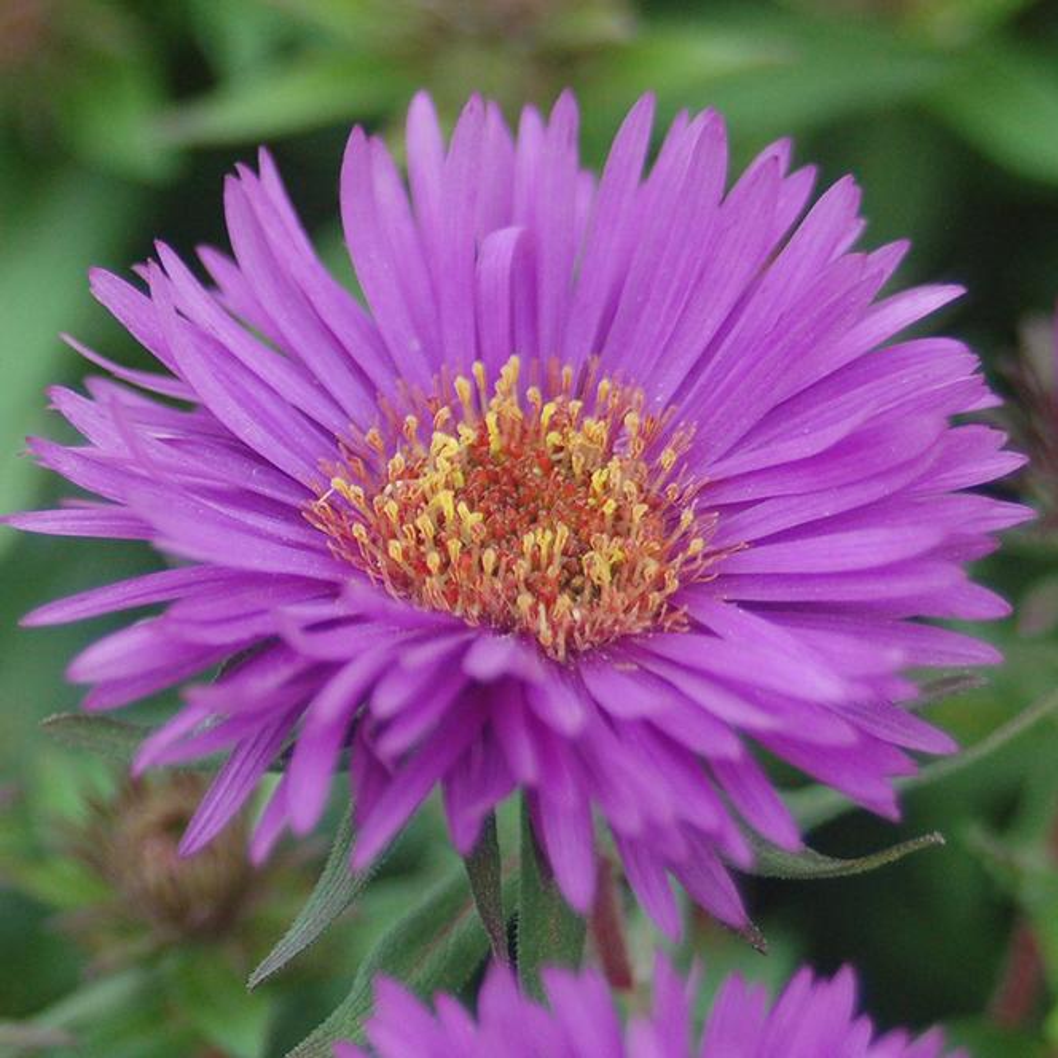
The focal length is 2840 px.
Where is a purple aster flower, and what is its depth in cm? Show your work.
Pixel: (650, 1033)
Edges: (340, 1047), (961, 1052)
Span in pixels = sqrt((961 - 340)^2 + (1052 - 1047)^2) = 621 px
Actual span: about 2.2 cm
Distance = focal length * actual span / span in pixels = 2840 * 2.2 / 621 = 10.1 cm
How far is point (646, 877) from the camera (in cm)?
10.6
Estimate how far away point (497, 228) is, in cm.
12.4
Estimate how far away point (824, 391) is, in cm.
11.8
